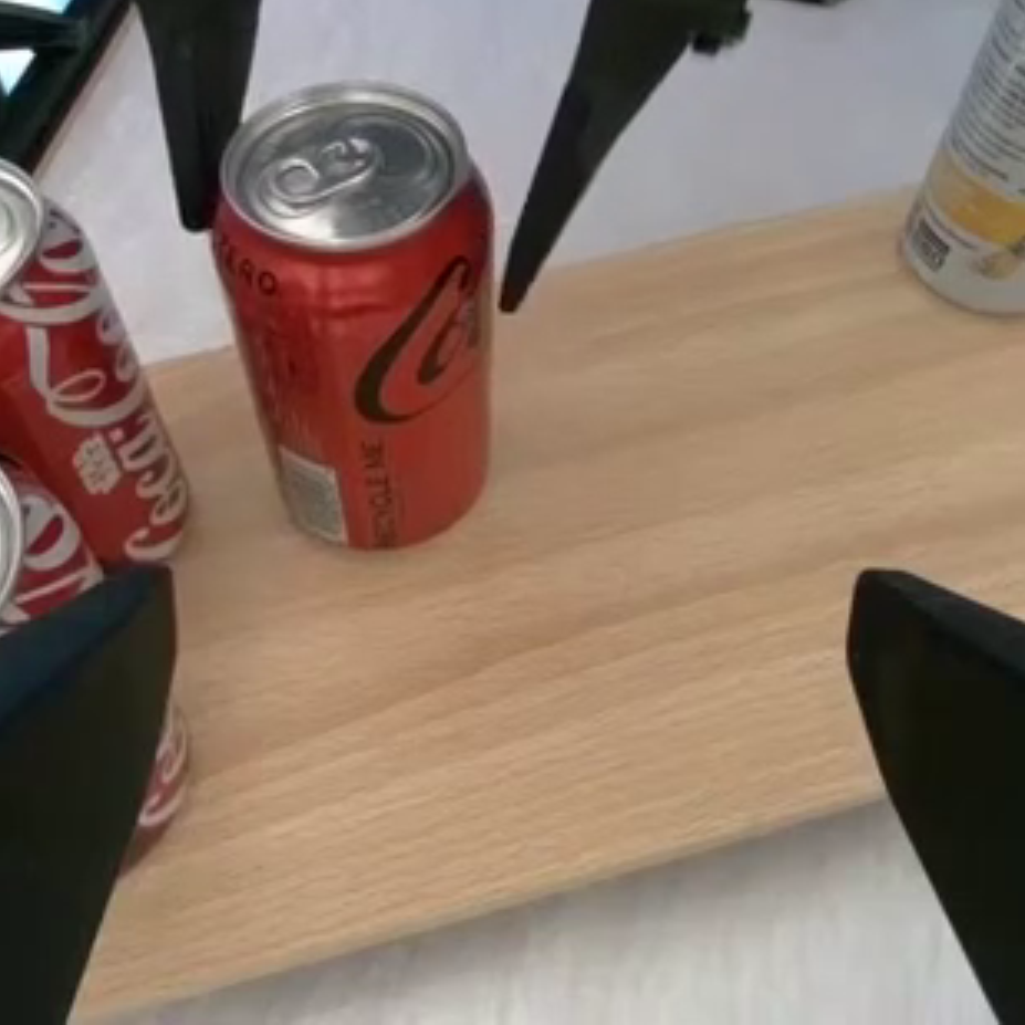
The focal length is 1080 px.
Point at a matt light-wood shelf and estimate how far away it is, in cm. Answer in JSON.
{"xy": [804, 562], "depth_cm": 30.2}
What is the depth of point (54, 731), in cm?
8.1
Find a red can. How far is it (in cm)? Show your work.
Location: (366, 323)
Endpoints: (233, 316), (492, 316)
Span in the image = 492 - 233 = 259 px
Physical span ~ 6.0 cm
Distance from the camera = focal length * physical span / span in the image = 1080 * 6.0 / 259 = 25.0 cm
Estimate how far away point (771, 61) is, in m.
0.502
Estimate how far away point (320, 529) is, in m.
0.311
